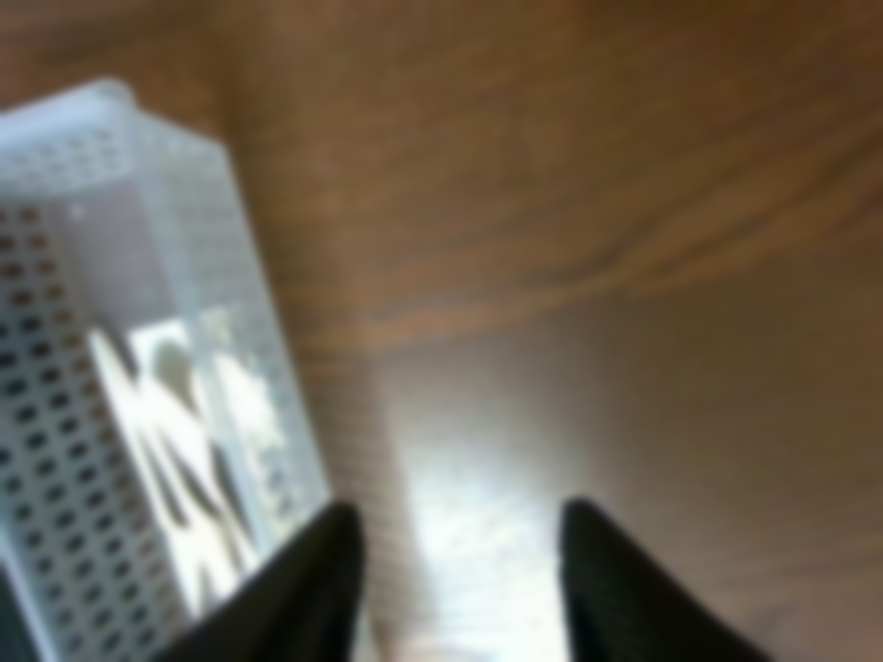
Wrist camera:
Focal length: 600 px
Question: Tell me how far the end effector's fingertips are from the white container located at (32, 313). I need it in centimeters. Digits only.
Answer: 28.7

